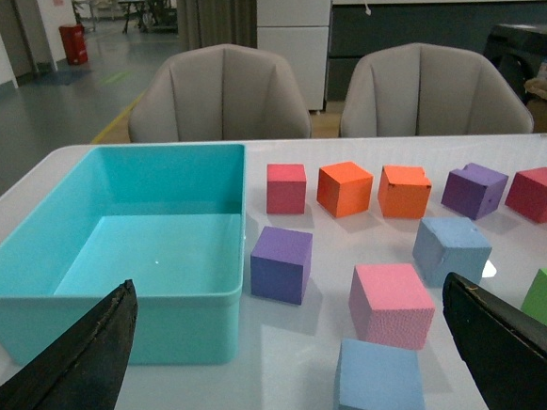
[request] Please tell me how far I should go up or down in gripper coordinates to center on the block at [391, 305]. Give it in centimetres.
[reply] 18.3 cm down.
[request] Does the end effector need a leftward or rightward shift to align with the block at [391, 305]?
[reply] Right.
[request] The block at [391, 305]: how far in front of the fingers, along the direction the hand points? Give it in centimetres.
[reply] 16.7 cm.
